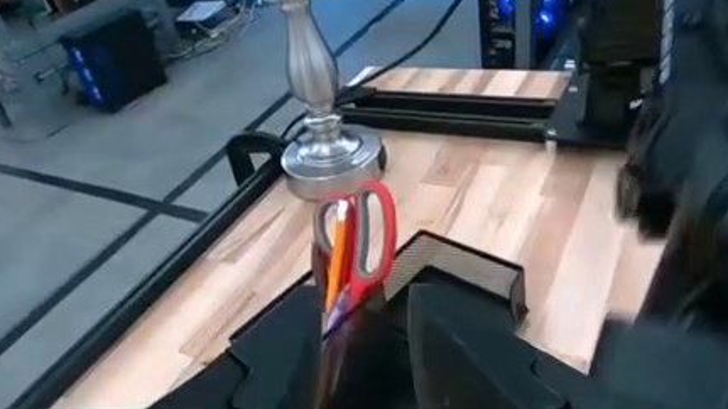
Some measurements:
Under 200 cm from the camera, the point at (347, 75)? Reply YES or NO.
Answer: NO.
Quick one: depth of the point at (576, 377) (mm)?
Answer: 70 mm.
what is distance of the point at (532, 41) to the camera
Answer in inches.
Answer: 78.1 in.
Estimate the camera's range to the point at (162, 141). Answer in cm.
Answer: 279.5 cm.
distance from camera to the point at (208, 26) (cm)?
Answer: 393.9 cm.
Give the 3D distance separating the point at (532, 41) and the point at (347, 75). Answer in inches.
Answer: 47.6 in.
